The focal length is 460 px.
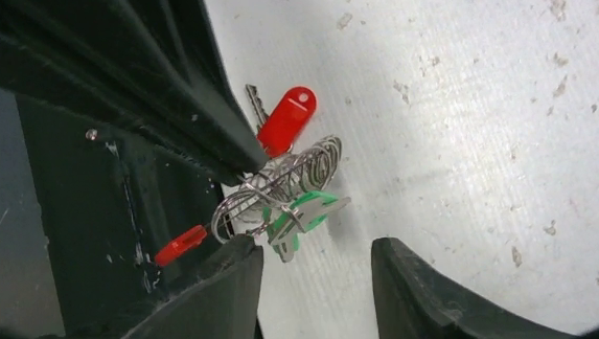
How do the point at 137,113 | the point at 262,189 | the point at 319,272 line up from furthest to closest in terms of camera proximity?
the point at 319,272 > the point at 262,189 > the point at 137,113

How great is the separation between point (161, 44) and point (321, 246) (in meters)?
0.171

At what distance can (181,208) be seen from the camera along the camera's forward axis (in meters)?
0.302

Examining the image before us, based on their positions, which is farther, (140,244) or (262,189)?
(140,244)

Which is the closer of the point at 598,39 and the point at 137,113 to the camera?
the point at 137,113

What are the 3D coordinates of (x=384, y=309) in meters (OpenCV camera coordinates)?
(0.024, 0.040, 0.128)

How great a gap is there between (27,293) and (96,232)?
0.071m

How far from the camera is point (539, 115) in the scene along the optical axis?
249mm

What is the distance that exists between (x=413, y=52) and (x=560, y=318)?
17.1cm

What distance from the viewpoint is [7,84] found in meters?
0.112

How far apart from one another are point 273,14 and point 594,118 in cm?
20.3

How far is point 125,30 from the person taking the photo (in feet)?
0.364

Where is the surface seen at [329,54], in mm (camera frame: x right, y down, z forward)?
(19, -72, 288)

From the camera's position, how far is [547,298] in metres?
0.235

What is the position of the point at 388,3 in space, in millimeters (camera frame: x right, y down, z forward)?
(55, -102, 282)

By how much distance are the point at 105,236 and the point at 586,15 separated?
1.080 feet

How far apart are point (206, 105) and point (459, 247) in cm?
17.8

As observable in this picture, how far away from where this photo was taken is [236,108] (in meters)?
0.155

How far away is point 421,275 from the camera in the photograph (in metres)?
0.102

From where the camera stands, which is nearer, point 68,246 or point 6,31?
point 6,31

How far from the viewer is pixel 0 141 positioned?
0.349 meters

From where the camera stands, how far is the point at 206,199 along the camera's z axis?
299 mm

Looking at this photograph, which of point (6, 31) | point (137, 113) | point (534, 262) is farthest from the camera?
point (534, 262)
